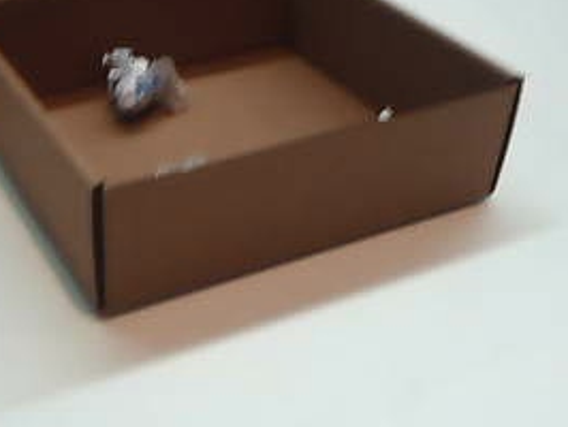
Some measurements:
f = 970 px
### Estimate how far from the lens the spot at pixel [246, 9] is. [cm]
56.6

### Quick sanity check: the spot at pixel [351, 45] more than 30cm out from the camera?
yes

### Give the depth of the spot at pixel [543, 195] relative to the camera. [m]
0.483

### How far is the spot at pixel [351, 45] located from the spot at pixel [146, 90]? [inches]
4.6

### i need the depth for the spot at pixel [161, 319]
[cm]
38.8

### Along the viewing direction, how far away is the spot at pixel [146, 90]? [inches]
19.7

